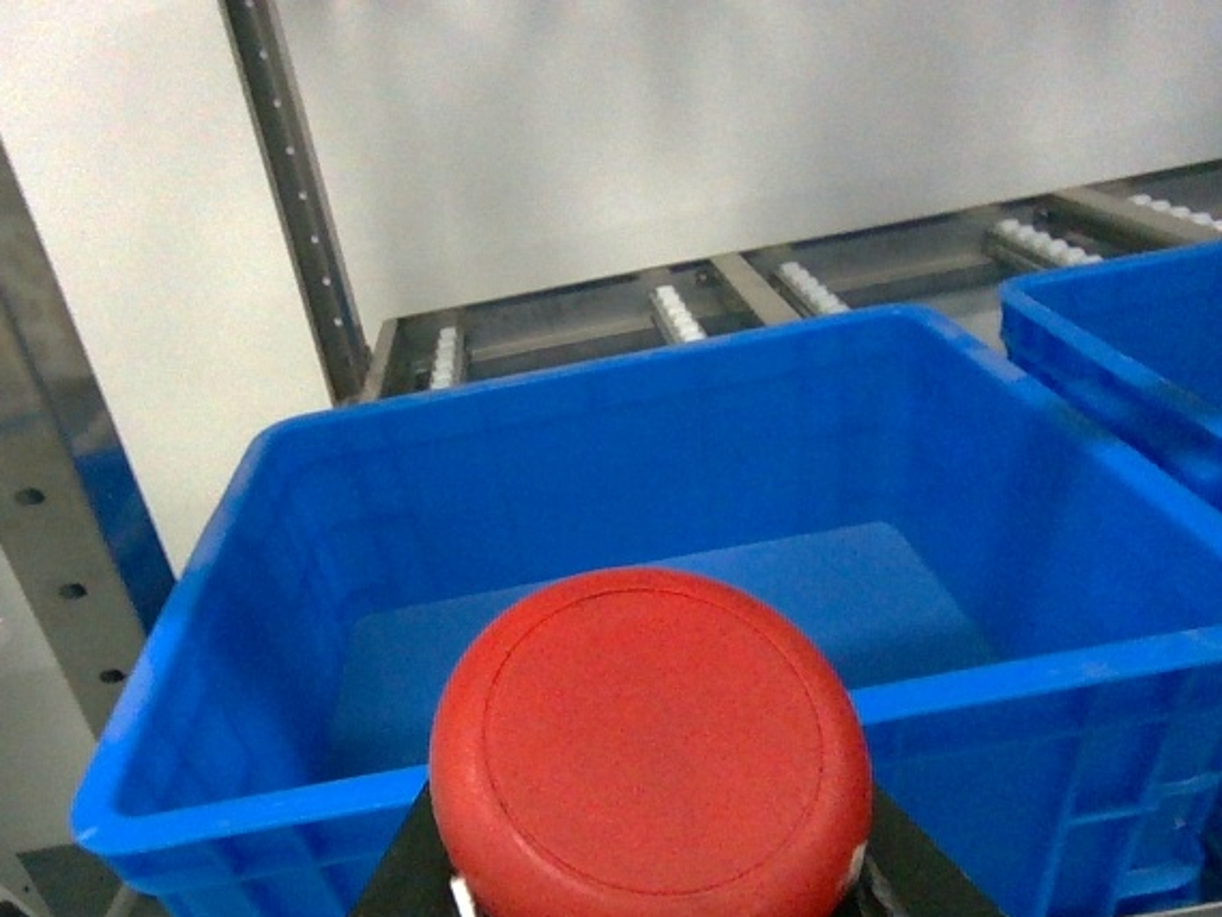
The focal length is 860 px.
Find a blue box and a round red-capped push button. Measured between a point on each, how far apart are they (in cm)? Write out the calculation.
Blue box: at (999, 574), depth ≈ 48.3 cm
Round red-capped push button: at (651, 784), depth ≈ 6.6 cm
Offset in the image plane ≈ 24.6 cm
Depth offset = 48.3 − 6.6 = 41.7 cm
Total distance = √(offset in the image plane² + depth offset²) = √(24.6² + 41.7²) = 48.4 cm
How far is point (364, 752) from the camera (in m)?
0.519
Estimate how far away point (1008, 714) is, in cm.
28.2
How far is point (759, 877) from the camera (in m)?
0.062
